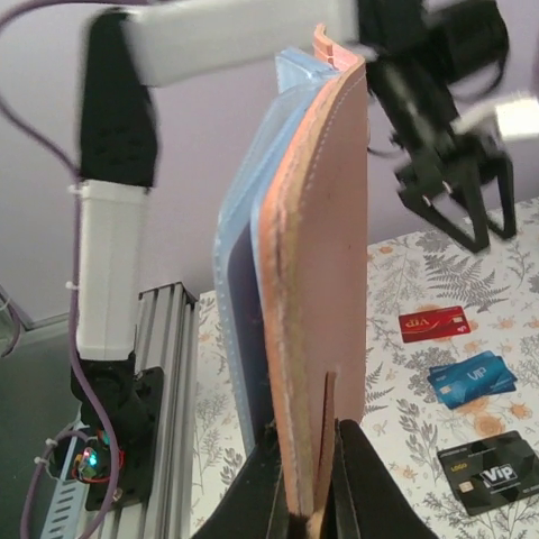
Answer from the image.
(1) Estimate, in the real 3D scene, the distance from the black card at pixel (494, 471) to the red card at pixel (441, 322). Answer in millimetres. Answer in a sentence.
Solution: The distance of the black card at pixel (494, 471) from the red card at pixel (441, 322) is about 215 mm.
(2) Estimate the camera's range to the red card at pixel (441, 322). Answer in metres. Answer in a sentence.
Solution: Along the camera's viewing axis, the red card at pixel (441, 322) is 0.632 m out.
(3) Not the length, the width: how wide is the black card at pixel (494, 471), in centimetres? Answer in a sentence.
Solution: The breadth of the black card at pixel (494, 471) is about 8.7 cm.
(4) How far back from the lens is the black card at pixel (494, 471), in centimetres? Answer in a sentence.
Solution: Seen from the camera, the black card at pixel (494, 471) lies at a depth of 45.7 cm.
